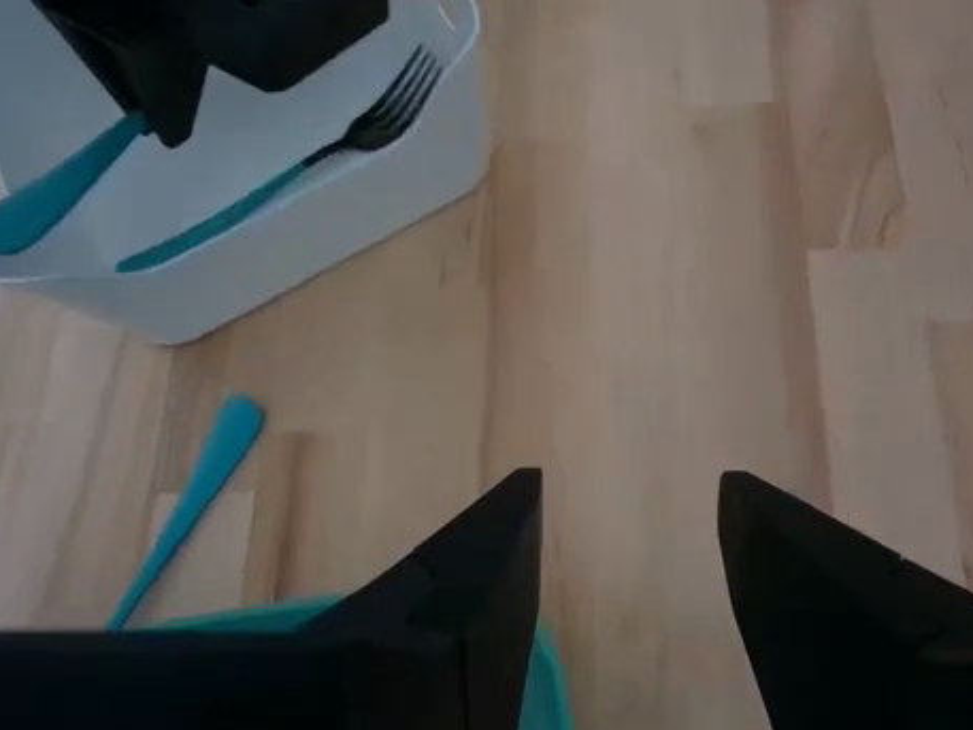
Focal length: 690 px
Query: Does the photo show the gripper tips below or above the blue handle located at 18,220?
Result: below
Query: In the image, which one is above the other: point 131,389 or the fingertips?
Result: point 131,389
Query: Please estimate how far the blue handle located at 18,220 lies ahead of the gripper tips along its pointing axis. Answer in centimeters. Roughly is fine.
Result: about 14cm
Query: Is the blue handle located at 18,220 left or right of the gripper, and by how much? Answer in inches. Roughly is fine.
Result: left by 8in
